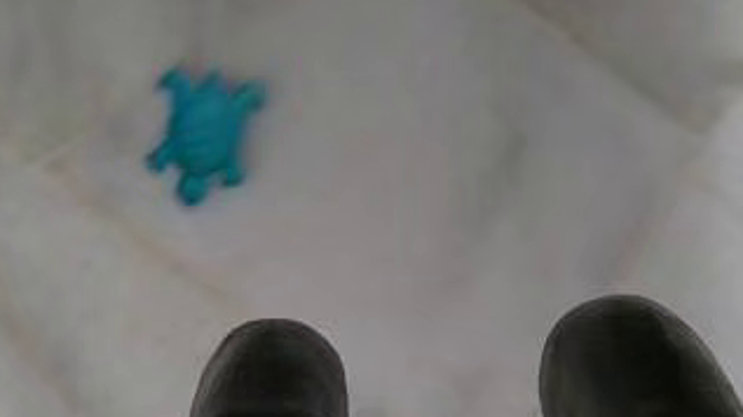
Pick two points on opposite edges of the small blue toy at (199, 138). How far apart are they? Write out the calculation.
Physical size ≈ 9.0 cm
Edge pixels: (184, 202), (216, 74)
Size in pixels = √((216 - 184)² + (202 - 74)²) = 132 px
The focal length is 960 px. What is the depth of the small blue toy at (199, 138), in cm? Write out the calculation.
Depth = focal length · physical size / size in pixels = 960 · 9.0 / 132 = 65.5 cm
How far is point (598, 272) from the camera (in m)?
0.664
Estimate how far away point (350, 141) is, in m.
0.667
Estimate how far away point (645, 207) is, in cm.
66.8
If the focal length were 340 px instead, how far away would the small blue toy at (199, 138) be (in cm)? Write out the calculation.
Depth = focal length · physical size / size in pixels = 340 · 9.0 / 132 = 23.2 cm
